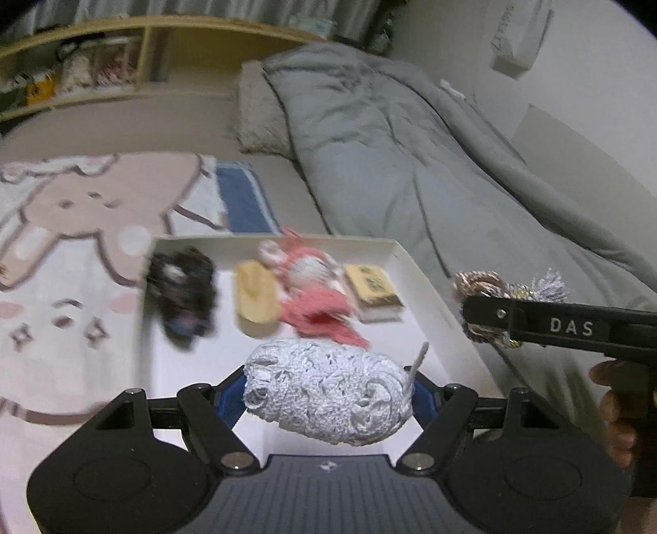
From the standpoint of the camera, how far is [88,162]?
0.402 meters

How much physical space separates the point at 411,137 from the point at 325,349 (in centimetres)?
58.1

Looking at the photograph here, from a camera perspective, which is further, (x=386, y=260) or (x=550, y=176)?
(x=550, y=176)

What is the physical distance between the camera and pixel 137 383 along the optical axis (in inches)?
7.66

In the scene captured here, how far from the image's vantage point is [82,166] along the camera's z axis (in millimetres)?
391

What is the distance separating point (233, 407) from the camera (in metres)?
0.112

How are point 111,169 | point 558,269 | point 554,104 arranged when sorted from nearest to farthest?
1. point 558,269
2. point 111,169
3. point 554,104

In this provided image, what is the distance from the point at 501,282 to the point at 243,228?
1.096 ft

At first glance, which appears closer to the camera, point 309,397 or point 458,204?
point 309,397

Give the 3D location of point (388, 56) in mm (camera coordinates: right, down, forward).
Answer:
(278, -1131, 1071)

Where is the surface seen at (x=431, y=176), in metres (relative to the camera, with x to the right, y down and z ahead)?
(0.171, -0.206, 0.461)

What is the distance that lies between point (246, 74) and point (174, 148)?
0.365 metres

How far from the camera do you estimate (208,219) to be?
0.390 metres

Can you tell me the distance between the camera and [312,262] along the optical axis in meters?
0.325

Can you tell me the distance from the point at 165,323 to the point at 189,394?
19.2 cm

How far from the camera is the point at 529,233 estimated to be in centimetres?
38.5

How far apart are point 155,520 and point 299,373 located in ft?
0.289

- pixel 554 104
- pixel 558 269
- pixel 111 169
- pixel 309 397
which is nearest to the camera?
pixel 309 397

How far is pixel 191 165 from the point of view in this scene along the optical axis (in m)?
0.471

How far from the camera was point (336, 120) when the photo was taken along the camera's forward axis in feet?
1.865

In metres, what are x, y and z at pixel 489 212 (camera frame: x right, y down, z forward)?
(0.235, -0.129, 0.390)

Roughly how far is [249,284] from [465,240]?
0.274 meters

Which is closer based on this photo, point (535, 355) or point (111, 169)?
point (535, 355)
